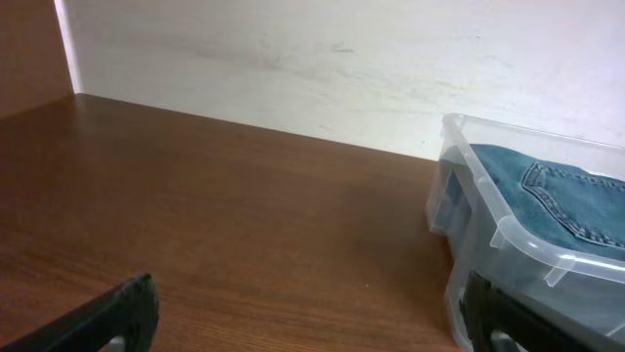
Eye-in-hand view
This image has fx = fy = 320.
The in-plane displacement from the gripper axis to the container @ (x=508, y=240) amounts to 13.0 cm to the right and 5.8 cm down.
